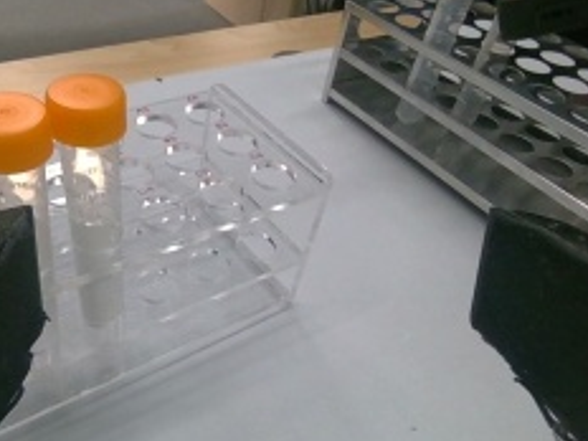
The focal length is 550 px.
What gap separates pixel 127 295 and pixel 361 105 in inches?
9.59

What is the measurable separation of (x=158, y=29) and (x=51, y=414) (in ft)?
6.765

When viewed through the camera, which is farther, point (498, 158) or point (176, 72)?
point (176, 72)

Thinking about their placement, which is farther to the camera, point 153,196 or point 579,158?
point 579,158

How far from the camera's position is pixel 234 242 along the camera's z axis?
216mm

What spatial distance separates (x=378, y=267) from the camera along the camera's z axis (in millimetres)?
290

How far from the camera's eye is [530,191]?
324 millimetres

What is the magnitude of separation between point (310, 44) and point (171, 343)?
0.379 meters

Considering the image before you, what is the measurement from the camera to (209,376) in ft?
0.721

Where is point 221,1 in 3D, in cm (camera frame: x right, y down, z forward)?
(-28.9, -86.3, 215.8)

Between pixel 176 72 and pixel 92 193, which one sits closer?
pixel 92 193

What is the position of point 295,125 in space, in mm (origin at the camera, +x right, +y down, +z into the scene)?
(-1, -64, 377)

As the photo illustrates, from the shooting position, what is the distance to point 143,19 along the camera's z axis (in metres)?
2.087

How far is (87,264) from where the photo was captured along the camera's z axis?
6.40 inches

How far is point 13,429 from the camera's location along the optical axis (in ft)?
0.601

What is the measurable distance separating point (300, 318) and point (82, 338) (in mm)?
104

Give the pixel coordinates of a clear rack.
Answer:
(221, 229)

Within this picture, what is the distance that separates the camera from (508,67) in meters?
0.321
